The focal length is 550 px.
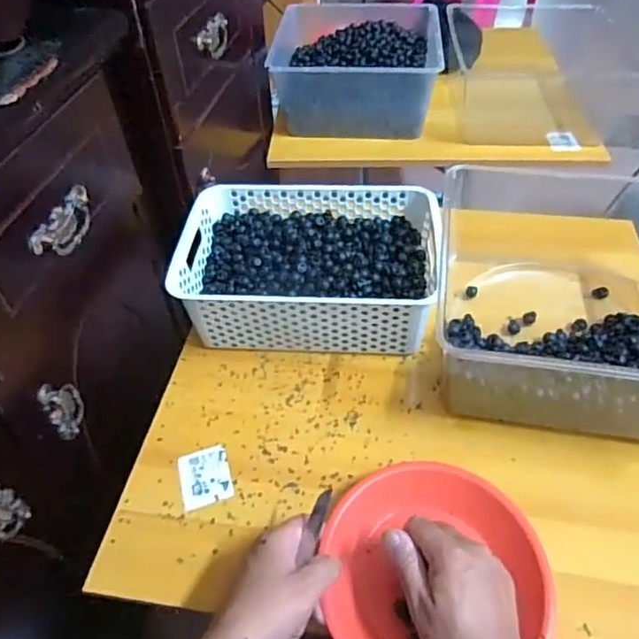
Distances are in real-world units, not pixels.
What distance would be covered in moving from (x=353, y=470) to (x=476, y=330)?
0.23 metres

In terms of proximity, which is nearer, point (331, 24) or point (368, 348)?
point (368, 348)

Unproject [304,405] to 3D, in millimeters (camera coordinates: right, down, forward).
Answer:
(-17, 97, 631)

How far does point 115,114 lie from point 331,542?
0.50 meters

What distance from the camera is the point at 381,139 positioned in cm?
98.3

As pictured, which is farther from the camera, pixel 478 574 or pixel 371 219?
pixel 371 219

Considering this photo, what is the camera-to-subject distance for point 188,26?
649 millimetres

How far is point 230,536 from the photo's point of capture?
53.9cm

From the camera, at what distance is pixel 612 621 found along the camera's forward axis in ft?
1.58

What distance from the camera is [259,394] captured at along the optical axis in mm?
644

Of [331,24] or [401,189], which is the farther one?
[331,24]

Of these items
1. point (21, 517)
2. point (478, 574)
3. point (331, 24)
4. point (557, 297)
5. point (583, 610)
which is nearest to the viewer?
point (478, 574)

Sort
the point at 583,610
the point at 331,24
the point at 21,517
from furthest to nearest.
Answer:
the point at 331,24 > the point at 21,517 > the point at 583,610

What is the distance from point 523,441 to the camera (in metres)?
0.59

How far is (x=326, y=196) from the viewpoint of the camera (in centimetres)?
71.9

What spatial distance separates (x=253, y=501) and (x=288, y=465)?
0.05m

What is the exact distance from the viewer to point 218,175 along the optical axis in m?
0.90

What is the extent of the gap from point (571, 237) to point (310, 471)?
491mm

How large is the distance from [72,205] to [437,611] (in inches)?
18.86

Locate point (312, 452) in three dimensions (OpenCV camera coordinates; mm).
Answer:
(-7, 140, 595)

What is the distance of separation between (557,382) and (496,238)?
0.31 meters

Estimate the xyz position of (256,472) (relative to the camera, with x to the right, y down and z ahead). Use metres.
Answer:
(-0.065, 0.156, 0.582)

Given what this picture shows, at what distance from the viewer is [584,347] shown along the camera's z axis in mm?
624
